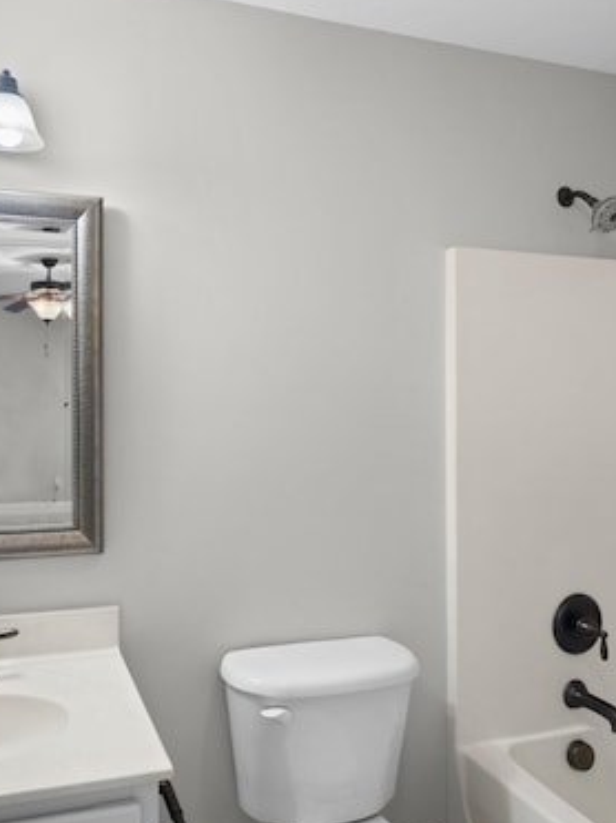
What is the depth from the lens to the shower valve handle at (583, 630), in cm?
207.2
